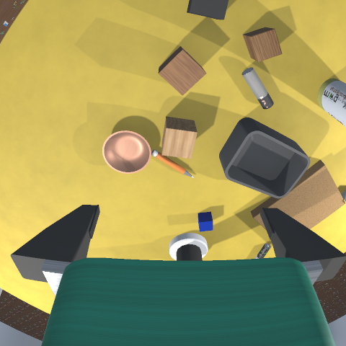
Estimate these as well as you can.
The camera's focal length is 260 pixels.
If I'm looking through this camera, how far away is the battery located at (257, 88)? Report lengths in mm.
374mm

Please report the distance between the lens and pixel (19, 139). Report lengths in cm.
42.9cm

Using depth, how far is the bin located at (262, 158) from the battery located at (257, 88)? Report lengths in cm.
14.5cm

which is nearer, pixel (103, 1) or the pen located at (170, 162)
pixel (103, 1)

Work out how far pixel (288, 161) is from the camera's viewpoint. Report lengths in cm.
47.1cm

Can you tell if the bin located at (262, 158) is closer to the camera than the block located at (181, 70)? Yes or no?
no

